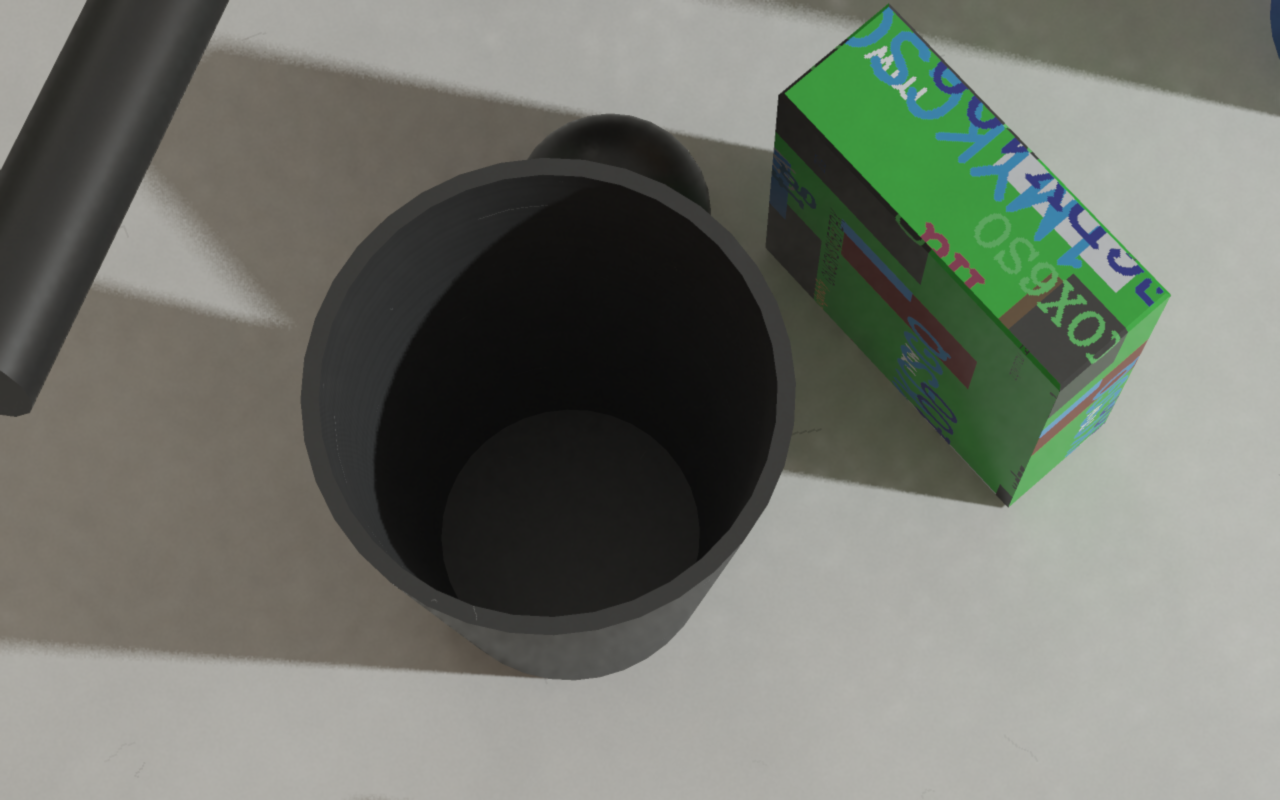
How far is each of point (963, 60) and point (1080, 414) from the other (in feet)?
0.320

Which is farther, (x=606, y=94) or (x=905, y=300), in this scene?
(x=606, y=94)

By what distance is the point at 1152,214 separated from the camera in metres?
0.620

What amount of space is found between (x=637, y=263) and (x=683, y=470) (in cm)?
7.8

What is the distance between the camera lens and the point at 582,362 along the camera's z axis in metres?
0.583

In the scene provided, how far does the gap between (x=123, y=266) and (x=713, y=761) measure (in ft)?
0.516

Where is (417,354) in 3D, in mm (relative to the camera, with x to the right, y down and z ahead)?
(-40, -8, 548)

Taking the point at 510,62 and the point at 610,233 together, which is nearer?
the point at 610,233

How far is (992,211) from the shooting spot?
0.529 meters

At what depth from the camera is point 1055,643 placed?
0.596 metres

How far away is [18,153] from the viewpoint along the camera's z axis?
1.651ft

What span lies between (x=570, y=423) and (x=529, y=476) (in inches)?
0.53

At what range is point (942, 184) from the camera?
1.739ft

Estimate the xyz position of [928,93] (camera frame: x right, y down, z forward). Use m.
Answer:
(0.051, -0.054, 0.535)

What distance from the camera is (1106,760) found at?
0.590m

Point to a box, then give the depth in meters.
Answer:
(954,255), 0.527 meters

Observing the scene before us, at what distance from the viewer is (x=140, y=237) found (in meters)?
0.622

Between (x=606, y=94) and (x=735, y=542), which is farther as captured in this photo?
(x=606, y=94)
